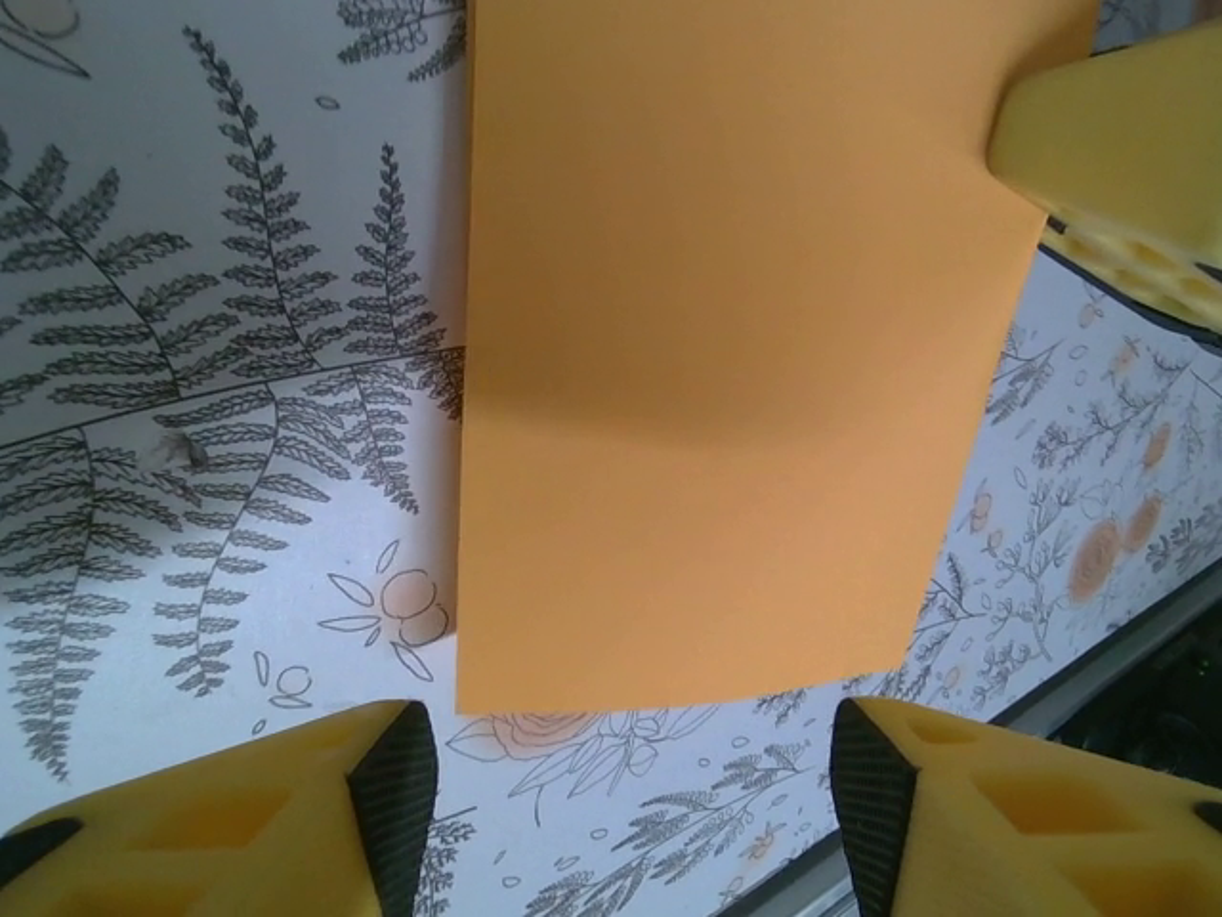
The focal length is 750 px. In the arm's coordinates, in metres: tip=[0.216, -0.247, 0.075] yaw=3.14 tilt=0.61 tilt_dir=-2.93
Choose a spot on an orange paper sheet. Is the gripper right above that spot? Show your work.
Orange paper sheet: at (753, 253)
Spot straight below the gripper: (461, 570)
Error right in the picture ~ 0.048 m
Error up in the picture ~ 0.055 m
Picture right, in the arm's axes = (cos(yaw), sin(yaw)) = (cos(3.14), sin(3.14)) = (-1.000, 0.002)
Picture up, in the arm's axes = (-sin(yaw), cos(yaw)) = (-0.002, -1.000)
Move = error right * picture right + error up * picture up = 0.048 * (-1.000, 0.002) + 0.055 * (-0.002, -1.000) = (-0.048, -0.055) m
New position = tip + move = (0.216, -0.247) + (-0.048, -0.055) = (0.168, -0.302) m
Length of the move = sqrt((-0.048)**2 + (-0.055)**2) = 0.073 m
Lined up (within 0.02 m)? 0.073 >= 0.02, so no
